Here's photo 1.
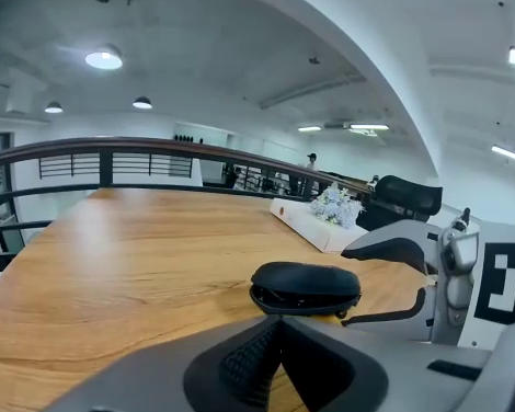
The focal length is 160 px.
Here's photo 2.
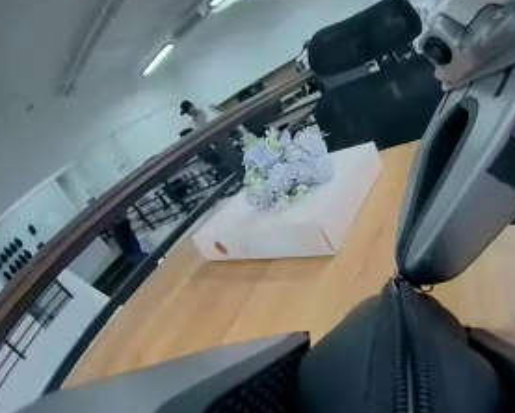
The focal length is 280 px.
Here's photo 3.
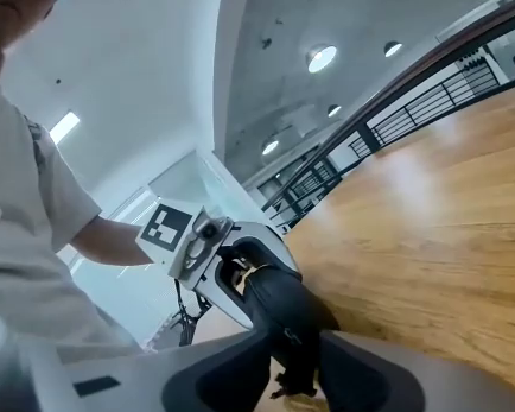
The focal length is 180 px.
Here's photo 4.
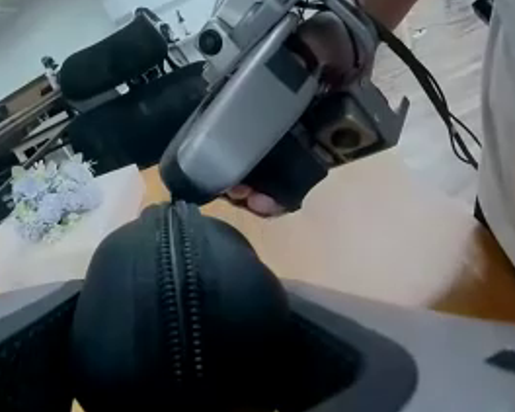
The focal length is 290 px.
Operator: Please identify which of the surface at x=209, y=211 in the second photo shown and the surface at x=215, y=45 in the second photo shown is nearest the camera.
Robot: The surface at x=209, y=211 in the second photo shown
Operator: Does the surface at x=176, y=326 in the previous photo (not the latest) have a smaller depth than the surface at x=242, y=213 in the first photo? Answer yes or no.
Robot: No
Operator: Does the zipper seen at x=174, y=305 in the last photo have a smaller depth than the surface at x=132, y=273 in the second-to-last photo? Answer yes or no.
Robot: Yes
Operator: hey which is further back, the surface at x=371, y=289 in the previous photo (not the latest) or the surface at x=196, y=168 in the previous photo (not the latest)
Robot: The surface at x=196, y=168 in the previous photo (not the latest)
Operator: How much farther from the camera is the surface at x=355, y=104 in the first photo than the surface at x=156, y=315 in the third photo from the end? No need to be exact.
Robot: 291 centimeters
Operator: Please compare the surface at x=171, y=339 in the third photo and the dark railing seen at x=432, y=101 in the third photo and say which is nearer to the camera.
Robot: The surface at x=171, y=339 in the third photo
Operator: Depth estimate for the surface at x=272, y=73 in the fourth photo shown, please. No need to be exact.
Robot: 12 centimeters
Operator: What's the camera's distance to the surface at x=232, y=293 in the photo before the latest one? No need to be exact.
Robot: 19 centimeters
